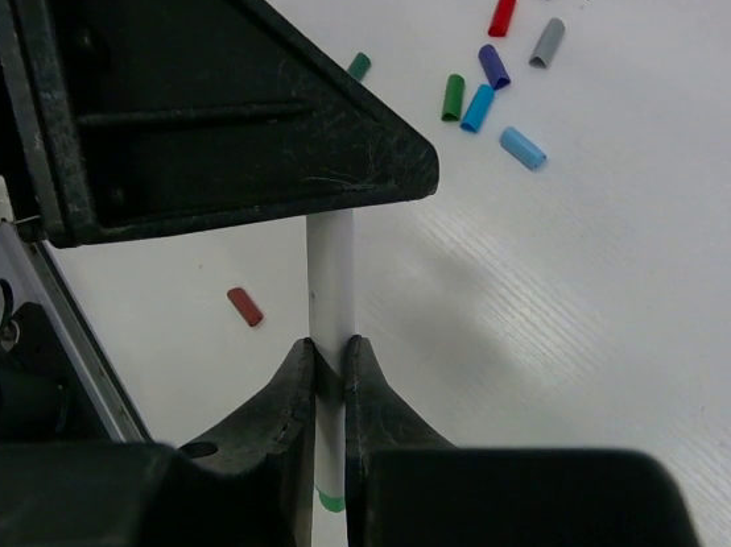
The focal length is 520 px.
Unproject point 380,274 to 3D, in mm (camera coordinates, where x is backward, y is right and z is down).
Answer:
(-344, 10, 1)

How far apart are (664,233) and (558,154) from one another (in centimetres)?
7.7

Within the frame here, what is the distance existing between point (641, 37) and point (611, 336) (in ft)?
0.619

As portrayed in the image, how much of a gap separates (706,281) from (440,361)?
0.150 m

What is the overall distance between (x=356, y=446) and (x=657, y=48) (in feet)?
1.134

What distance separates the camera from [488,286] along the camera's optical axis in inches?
12.51

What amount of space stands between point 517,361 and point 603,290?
62 millimetres

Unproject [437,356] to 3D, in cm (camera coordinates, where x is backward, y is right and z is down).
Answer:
(-31.7, 4.3, 5.1)

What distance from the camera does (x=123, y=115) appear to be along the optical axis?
103 mm

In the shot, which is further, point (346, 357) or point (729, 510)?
point (729, 510)

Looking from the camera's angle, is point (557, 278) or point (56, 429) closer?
point (557, 278)

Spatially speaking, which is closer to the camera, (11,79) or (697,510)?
(11,79)

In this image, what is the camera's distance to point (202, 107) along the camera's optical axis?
0.109 metres

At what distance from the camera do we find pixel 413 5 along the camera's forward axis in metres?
0.392

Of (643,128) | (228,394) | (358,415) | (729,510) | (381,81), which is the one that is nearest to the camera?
(358,415)

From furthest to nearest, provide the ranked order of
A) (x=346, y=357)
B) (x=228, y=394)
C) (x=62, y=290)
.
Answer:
(x=62, y=290), (x=228, y=394), (x=346, y=357)

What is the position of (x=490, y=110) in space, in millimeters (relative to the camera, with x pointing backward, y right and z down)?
(-348, 82, -108)

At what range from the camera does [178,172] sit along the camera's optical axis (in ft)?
0.366

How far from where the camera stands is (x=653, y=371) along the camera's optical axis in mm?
277

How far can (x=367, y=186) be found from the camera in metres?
0.125

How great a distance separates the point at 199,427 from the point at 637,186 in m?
0.321

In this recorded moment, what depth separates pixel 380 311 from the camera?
337 millimetres

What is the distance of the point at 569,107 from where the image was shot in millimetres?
330
